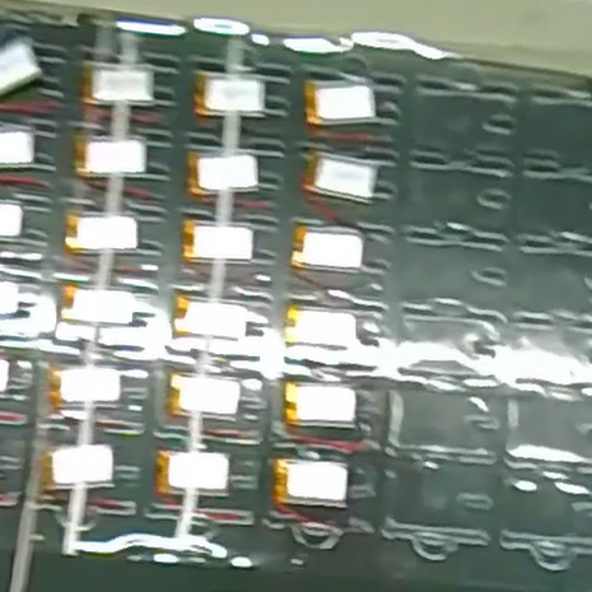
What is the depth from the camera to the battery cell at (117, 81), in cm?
44.1
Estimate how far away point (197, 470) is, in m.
0.422
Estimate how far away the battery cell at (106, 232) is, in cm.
43.4
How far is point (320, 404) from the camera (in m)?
0.425
